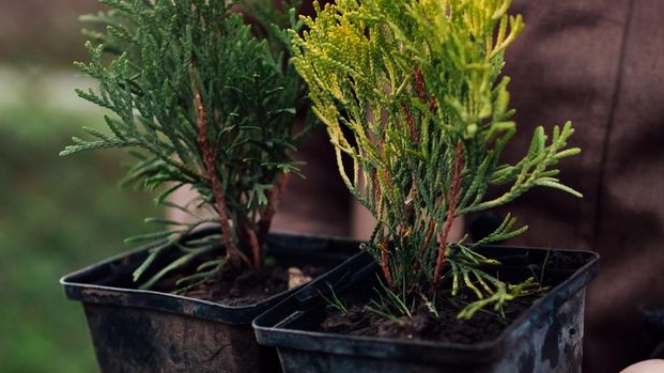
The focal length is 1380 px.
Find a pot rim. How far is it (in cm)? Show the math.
Location: (411, 348)
Endpoints: (257, 332), (587, 284)
Size in pixels = sqrt((587 - 257)^2 + (332 - 284)^2) = 333 px
Actual size ≈ 10.0 cm
Distance = focal length * actual size / size in pixels = 1380 * 10.0 / 333 = 41.4 cm
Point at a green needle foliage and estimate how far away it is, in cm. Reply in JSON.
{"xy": [194, 87], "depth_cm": 46.0}
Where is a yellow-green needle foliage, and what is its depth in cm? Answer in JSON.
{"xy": [425, 113], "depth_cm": 41.0}
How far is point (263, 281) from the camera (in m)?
0.485
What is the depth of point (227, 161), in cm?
47.5
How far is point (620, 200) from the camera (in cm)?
50.4
